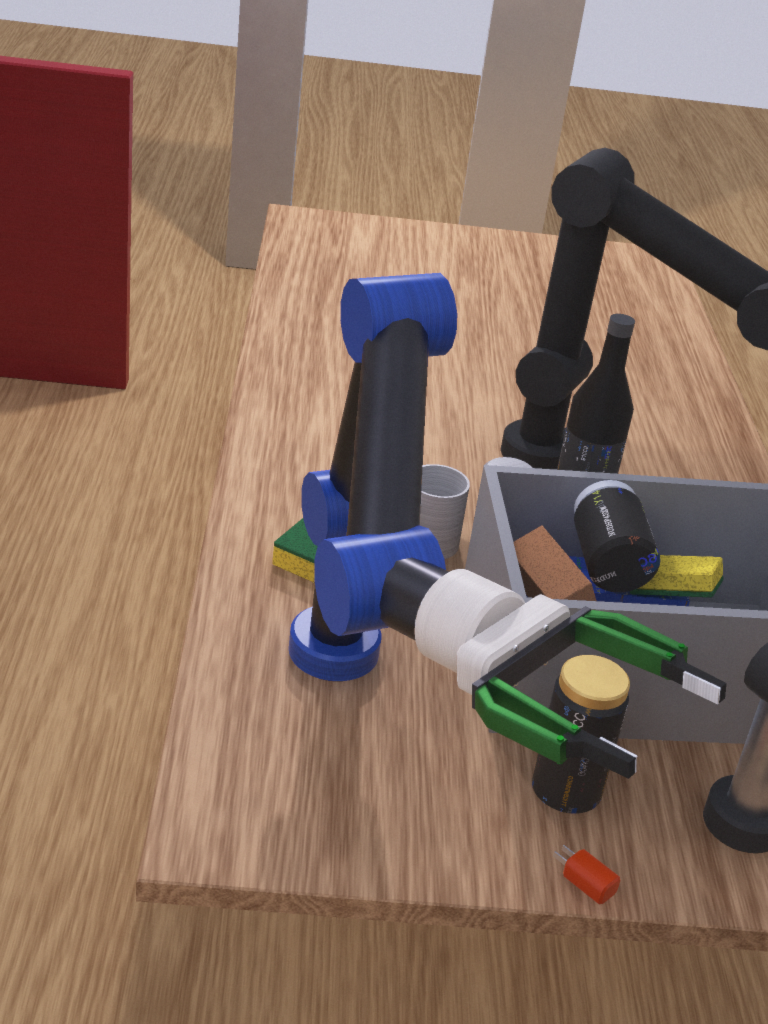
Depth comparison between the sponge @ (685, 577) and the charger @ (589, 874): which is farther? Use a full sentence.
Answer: Checking the sponge @ (685, 577) against the charger @ (589, 874), the farther from the camera turns out to be the sponge.
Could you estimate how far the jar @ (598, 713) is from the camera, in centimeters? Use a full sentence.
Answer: The distance between the lens and the jar @ (598, 713) is 130cm.
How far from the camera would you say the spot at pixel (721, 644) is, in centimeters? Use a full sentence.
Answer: From the viewpoint of this photo, the spot at pixel (721, 644) is 141cm away.
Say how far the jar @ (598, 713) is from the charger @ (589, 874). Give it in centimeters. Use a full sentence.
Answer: As the crow flies, the jar @ (598, 713) to the charger @ (589, 874) is 15cm.
